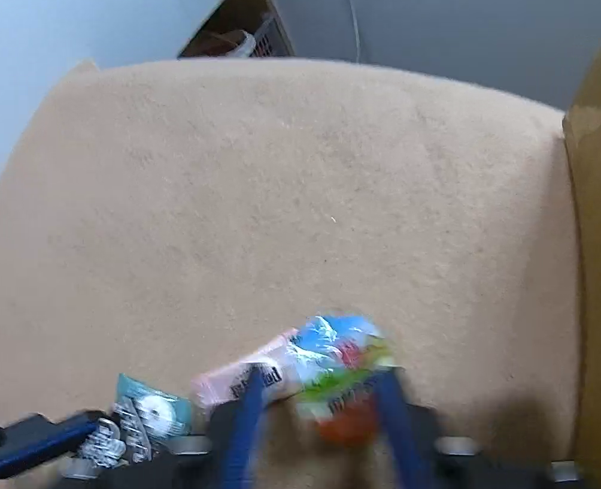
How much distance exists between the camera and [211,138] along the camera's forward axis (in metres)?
0.181

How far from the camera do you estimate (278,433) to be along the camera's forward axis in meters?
0.127

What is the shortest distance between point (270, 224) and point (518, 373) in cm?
11.5

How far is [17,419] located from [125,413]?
14.0 cm

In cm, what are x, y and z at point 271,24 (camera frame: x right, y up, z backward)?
(-6.0, 42.8, -62.2)

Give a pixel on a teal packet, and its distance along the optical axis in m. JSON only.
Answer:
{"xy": [153, 413], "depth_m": 0.127}

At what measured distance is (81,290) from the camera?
0.178 metres

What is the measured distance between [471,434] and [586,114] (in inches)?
4.95

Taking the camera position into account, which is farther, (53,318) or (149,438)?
(53,318)

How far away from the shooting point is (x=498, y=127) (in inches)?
5.56

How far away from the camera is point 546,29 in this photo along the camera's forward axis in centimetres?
39.3

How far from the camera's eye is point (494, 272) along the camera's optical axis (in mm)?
124

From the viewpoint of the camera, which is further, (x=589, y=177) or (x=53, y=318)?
(x=53, y=318)

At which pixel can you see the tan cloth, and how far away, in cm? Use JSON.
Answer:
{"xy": [286, 191], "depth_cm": 15.8}

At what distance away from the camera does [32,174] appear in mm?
236

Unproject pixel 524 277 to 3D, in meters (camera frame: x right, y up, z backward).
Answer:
(0.084, -0.011, -0.120)

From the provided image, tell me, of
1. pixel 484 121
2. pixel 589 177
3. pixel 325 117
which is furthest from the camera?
pixel 325 117

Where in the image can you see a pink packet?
[234,379]

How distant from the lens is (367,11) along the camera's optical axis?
54.1cm

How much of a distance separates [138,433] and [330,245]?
0.104 metres
